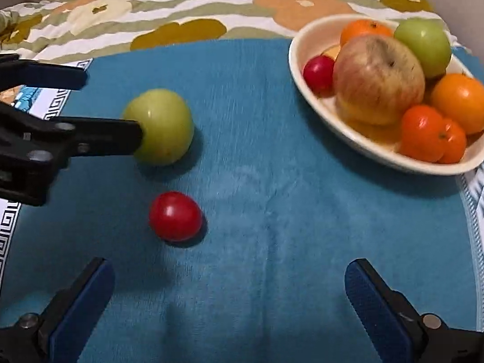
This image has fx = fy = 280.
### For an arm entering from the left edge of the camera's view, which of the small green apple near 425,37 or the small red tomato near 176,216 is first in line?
The small red tomato

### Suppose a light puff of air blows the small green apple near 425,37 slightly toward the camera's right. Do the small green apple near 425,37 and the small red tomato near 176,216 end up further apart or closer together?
Further apart

